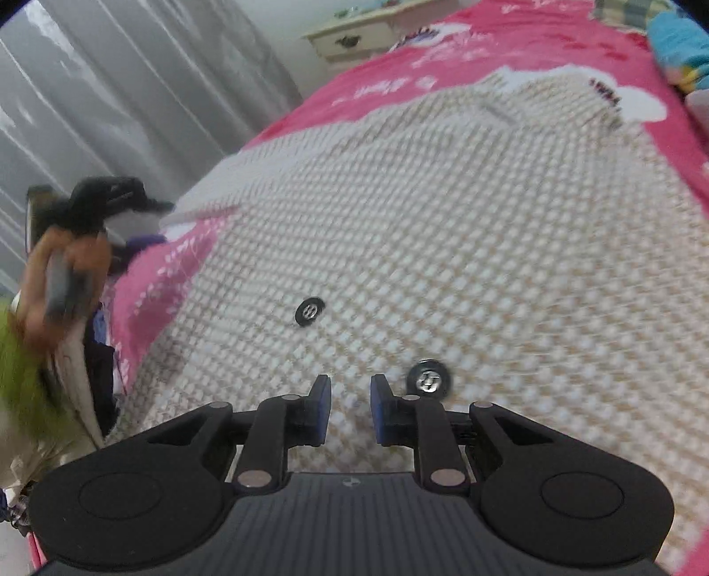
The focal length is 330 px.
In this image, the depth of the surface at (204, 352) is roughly 27.1 cm.
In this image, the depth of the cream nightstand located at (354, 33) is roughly 92.5 cm.
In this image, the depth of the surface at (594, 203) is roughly 19.1 cm.
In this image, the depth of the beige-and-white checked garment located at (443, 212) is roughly 24.8 cm.
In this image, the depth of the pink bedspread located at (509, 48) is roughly 43.8 cm.
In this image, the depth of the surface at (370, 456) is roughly 16.8 cm.
